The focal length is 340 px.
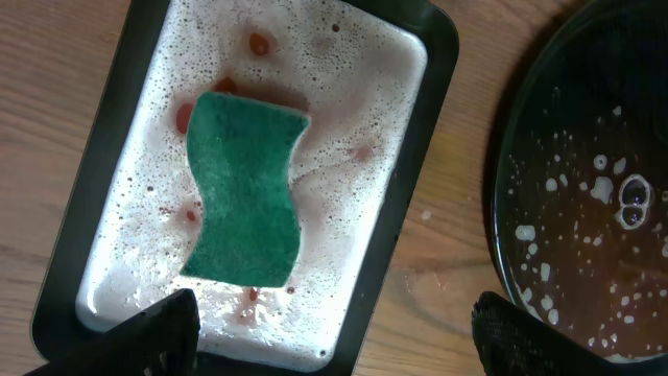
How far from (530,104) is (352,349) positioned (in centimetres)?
24.0

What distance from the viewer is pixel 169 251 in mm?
225

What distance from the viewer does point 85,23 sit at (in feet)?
0.68

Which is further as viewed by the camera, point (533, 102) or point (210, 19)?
point (533, 102)

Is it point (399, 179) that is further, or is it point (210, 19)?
point (399, 179)

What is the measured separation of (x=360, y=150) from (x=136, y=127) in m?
0.15

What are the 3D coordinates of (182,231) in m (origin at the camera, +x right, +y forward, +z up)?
(-0.103, 0.226, -0.028)

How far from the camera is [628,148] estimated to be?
29.8 cm

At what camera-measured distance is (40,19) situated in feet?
0.66

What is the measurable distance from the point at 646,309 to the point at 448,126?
0.27 metres

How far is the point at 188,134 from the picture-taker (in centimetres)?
20.9

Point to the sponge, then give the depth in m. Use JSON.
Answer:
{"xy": [245, 193], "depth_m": 0.214}

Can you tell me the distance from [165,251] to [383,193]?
0.16 m

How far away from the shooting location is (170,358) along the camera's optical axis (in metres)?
0.08

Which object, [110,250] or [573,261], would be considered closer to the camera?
[110,250]

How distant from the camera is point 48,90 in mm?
206

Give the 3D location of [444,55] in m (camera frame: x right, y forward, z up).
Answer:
(0.082, 0.256, 0.101)

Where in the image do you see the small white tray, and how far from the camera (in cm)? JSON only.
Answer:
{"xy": [364, 124], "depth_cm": 24.7}

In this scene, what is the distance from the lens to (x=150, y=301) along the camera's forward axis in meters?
0.23
